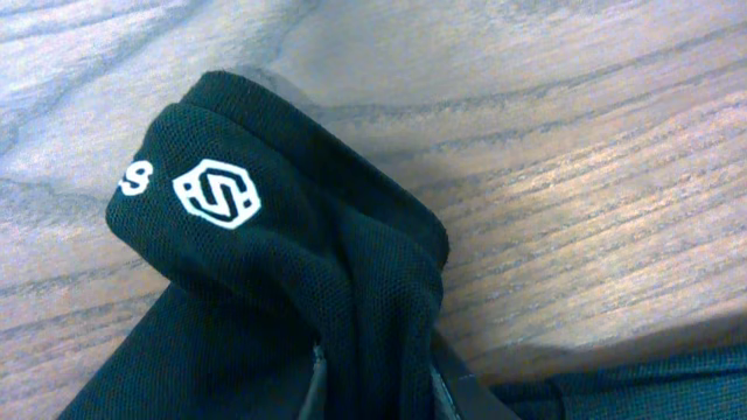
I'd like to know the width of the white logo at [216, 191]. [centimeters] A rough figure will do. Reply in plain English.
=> The real width of the white logo at [216, 191] is roughly 2 centimeters.
